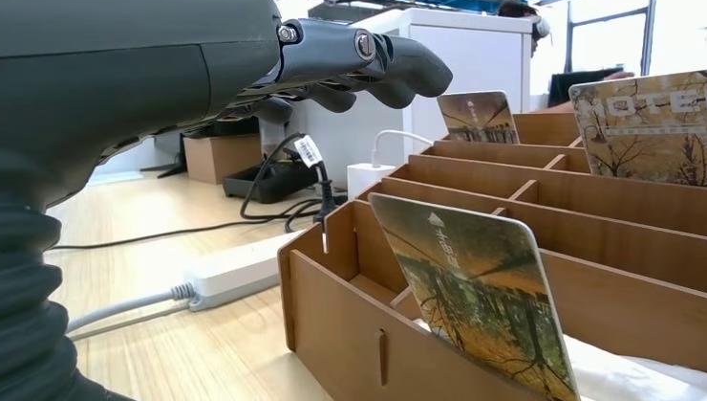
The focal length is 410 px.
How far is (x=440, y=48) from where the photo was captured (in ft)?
1.452

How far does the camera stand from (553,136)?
239mm

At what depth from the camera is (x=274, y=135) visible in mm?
1009

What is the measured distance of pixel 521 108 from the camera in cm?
52.3
